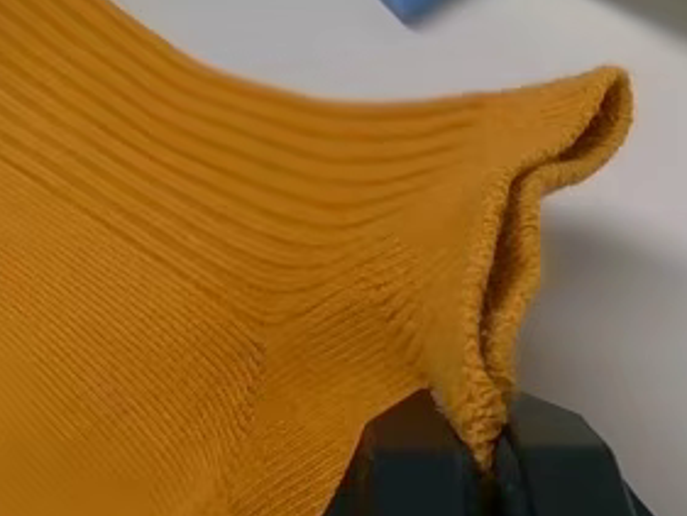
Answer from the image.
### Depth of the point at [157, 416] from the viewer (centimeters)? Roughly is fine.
13

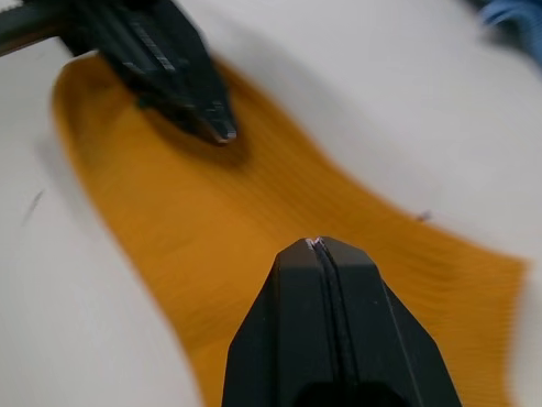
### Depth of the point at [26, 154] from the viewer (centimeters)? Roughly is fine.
18

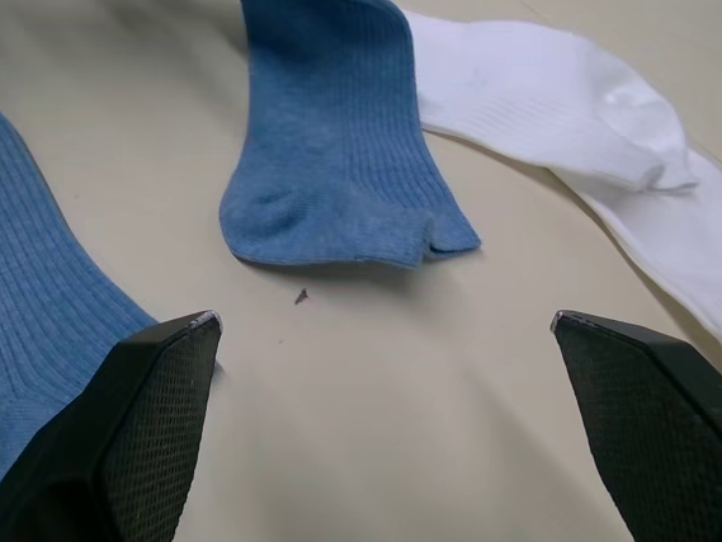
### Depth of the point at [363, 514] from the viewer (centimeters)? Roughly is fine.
14

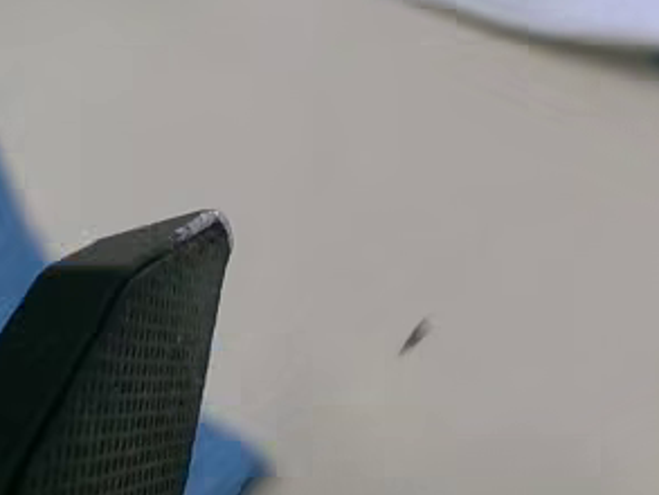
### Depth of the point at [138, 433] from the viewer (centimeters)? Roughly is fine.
8

